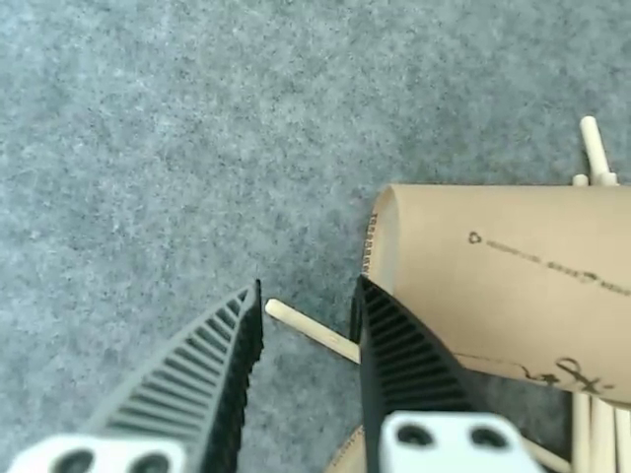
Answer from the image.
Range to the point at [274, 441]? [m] 0.155 m
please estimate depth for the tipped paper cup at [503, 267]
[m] 0.116 m
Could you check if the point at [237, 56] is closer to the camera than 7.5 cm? No
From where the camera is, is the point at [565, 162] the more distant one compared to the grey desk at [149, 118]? Yes
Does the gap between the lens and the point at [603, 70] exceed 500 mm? No
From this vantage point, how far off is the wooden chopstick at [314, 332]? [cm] 15.7 cm
